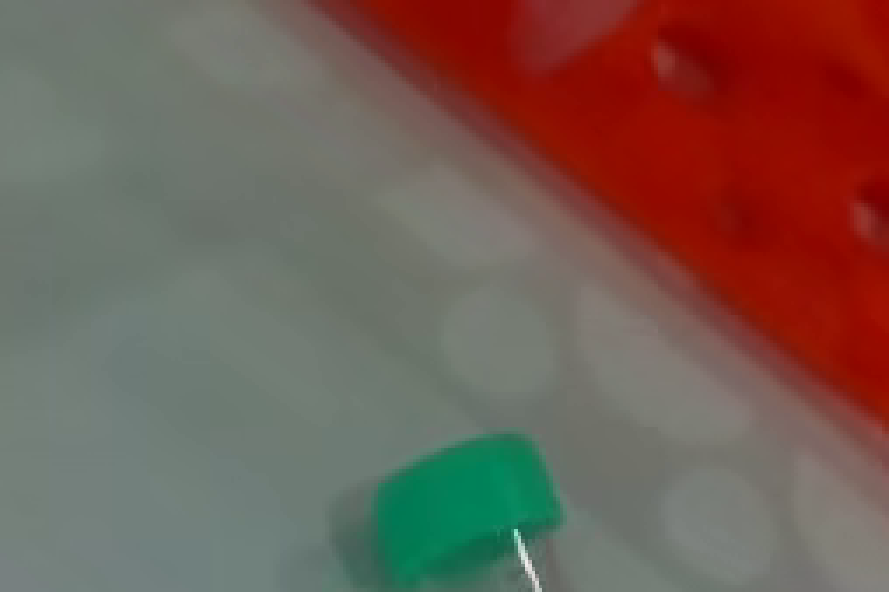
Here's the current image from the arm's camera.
The cap at pixel (446,513), length end to end? No need to be exact. -> 0.02 m
I want to know how far the cap at pixel (446,513) is from the camera. No need to be exact. -> 0.24 m
